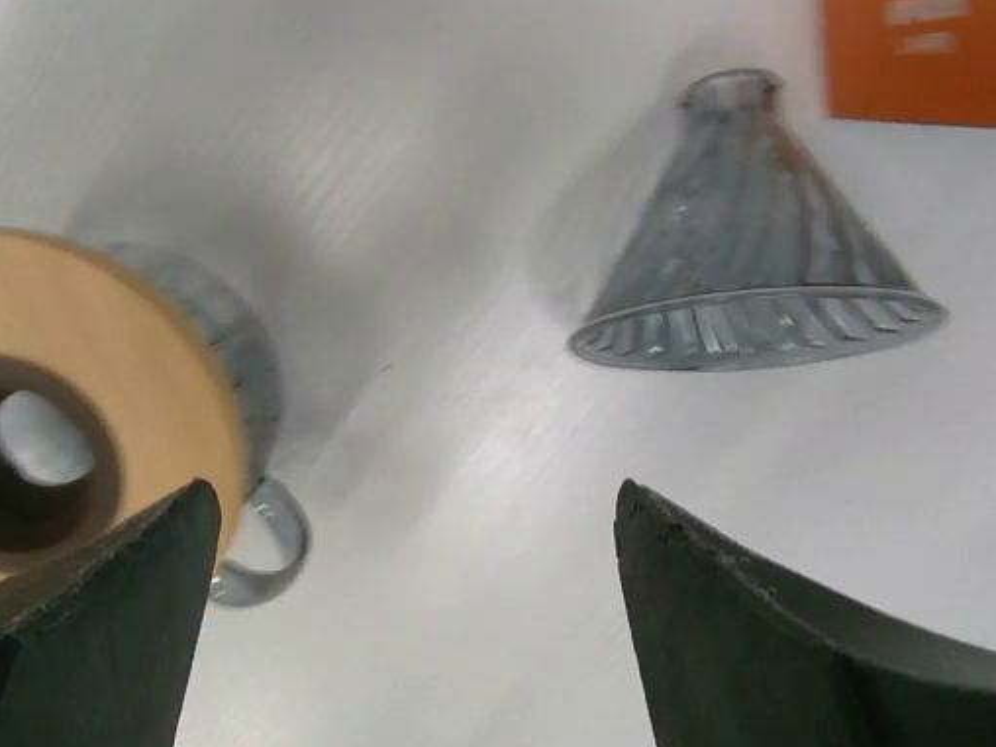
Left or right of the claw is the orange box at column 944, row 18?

right

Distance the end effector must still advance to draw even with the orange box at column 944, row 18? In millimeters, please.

117

